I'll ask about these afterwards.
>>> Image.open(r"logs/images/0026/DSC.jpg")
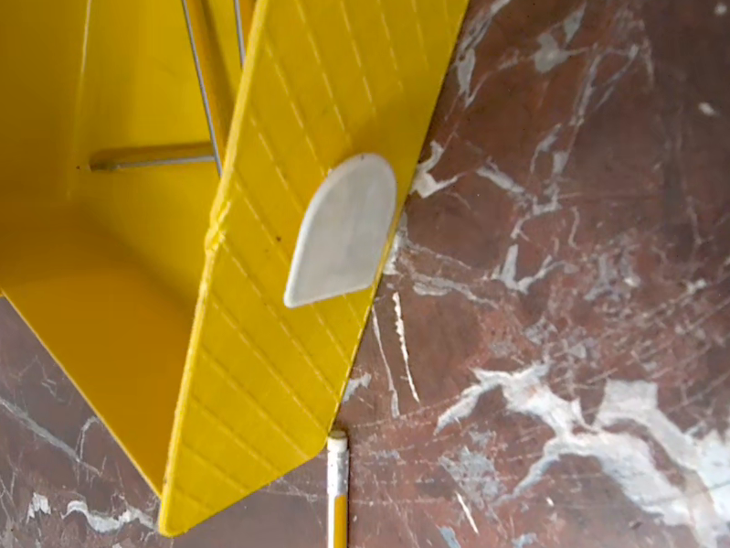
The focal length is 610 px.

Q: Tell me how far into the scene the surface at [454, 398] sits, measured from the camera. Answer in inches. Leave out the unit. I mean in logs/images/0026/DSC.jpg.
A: 7.3
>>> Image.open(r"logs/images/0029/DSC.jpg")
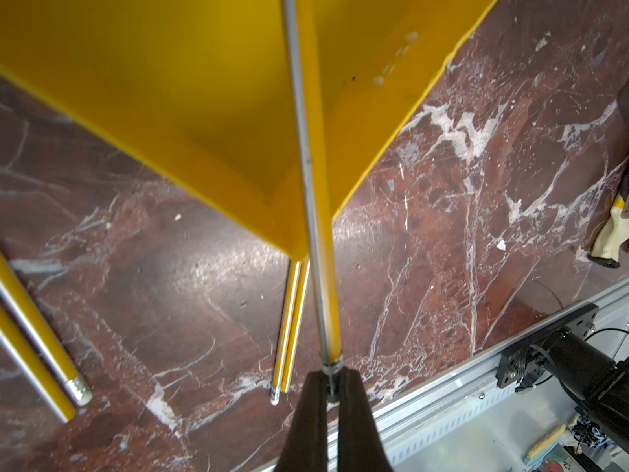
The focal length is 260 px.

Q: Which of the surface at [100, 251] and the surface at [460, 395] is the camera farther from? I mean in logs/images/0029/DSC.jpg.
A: surface at [460, 395]
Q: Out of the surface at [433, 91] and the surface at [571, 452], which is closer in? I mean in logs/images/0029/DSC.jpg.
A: surface at [433, 91]
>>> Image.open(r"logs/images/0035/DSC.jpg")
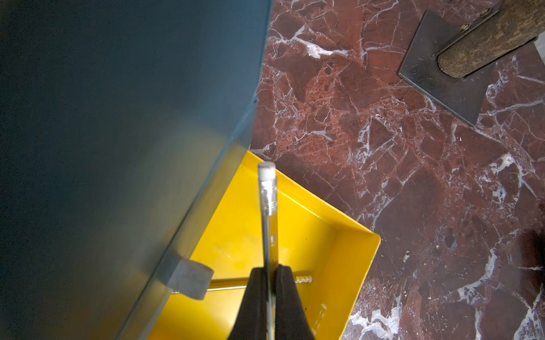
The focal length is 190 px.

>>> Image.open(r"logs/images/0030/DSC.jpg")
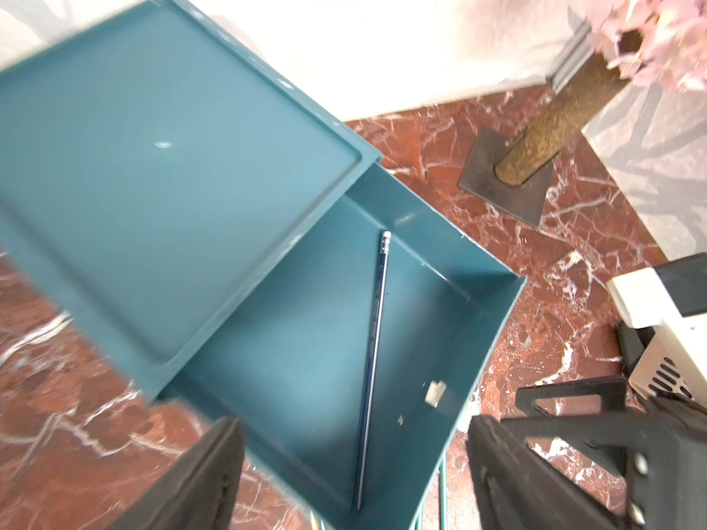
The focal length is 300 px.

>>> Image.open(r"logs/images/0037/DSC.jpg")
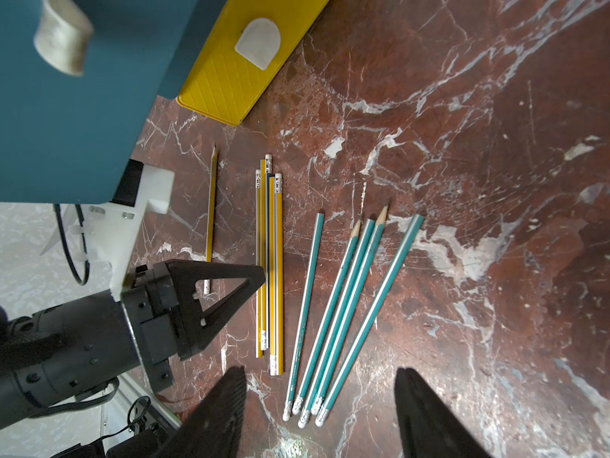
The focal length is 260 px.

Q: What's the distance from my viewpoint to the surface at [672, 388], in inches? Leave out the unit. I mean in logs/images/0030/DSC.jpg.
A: 15.2
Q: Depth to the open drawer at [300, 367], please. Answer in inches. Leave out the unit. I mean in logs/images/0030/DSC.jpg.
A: 8.6
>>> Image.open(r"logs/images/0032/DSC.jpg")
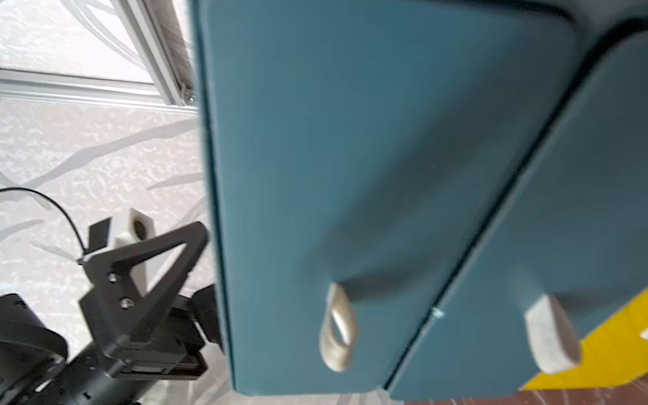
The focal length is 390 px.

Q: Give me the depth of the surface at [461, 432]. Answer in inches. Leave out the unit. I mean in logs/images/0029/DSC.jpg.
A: 15.4
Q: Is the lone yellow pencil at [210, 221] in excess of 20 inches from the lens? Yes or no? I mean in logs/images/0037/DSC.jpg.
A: No
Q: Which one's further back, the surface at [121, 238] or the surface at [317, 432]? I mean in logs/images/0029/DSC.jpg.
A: surface at [121, 238]
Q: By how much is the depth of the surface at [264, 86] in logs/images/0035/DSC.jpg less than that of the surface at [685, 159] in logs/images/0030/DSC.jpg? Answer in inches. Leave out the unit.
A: 9.9
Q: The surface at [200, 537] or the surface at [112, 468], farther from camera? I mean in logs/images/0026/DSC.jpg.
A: surface at [112, 468]
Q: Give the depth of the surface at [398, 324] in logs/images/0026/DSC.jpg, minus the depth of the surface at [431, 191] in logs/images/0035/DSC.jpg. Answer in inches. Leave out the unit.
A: -3.0
